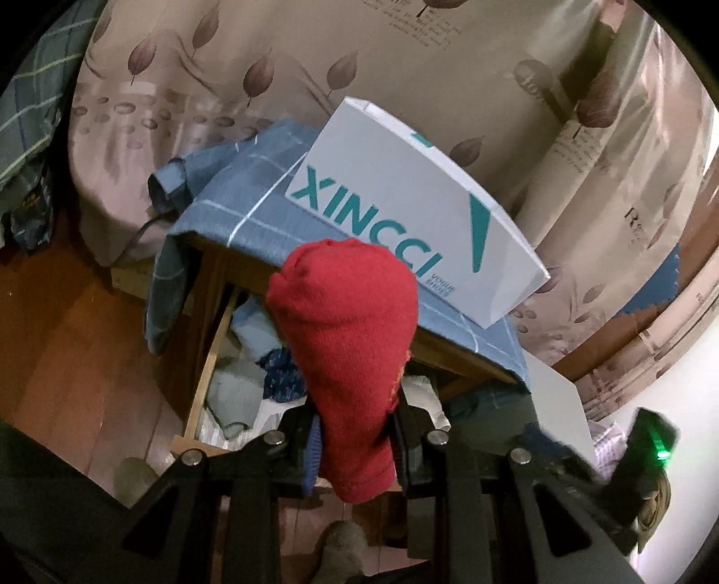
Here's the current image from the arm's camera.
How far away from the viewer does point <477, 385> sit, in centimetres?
It's 42.2 cm away.
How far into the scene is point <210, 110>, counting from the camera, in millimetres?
Roughly 357 mm from the viewpoint.
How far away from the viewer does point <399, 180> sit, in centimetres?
It's 22.3 cm away.
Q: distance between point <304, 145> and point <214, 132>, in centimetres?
21.7 cm
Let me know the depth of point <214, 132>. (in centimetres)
Around 40.1 cm.
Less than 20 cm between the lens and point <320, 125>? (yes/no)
No
